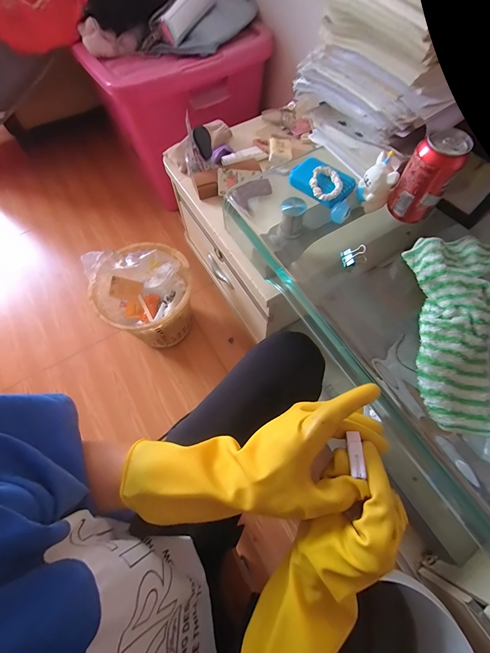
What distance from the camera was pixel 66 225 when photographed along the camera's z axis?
1183mm

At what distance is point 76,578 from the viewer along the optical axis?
7.92 inches

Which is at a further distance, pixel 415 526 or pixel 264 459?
pixel 415 526

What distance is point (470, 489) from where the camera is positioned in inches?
22.00

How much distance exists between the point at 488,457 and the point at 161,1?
4.313 ft

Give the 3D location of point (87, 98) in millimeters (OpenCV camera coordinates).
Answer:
(-657, -951, 1220)

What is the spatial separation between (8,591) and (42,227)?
1.322 m

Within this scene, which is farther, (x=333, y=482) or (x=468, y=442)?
(x=468, y=442)

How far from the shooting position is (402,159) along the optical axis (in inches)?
17.47

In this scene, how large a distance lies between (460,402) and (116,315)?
2.460 feet

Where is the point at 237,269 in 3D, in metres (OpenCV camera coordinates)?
(-0.016, -0.123, 0.627)

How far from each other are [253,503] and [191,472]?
6.6 cm

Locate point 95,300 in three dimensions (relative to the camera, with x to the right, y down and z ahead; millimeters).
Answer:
(-378, -66, 742)

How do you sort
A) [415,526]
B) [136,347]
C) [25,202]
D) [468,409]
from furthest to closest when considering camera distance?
[25,202]
[136,347]
[415,526]
[468,409]

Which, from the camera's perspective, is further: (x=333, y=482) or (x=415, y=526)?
(x=415, y=526)

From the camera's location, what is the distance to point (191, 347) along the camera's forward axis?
0.907m

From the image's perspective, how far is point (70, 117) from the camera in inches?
52.27

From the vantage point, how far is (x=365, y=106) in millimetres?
403

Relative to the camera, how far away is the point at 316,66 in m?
0.440

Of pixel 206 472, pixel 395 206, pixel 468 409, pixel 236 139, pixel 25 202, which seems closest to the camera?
pixel 206 472

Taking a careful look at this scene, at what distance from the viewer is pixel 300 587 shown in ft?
0.844

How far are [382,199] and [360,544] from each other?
442 millimetres

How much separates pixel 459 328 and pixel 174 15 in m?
1.014
